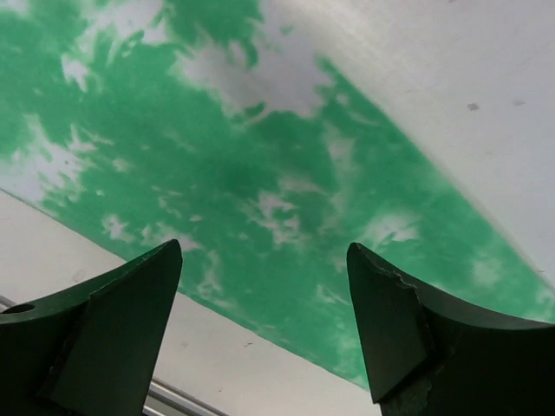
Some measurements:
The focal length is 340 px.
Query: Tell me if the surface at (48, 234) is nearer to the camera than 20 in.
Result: Yes.
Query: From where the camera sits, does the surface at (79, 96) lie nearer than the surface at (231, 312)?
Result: Yes.
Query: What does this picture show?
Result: A wrist or hand-held camera looks past two dark gripper fingers at a green and white mottled material lying across a pale surface.
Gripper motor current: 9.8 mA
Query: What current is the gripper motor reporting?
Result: 9.8 mA
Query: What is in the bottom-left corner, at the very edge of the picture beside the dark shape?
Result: A shiny metal rail or strip
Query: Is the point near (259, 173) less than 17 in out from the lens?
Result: Yes.
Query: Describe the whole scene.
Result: A band of green material with white, tie-dye-like patches runs diagonally across a pale, slightly marked surface. Two black gripper fingers reach in from the bottom corners, and part of a metallic strip shows at the lower left.
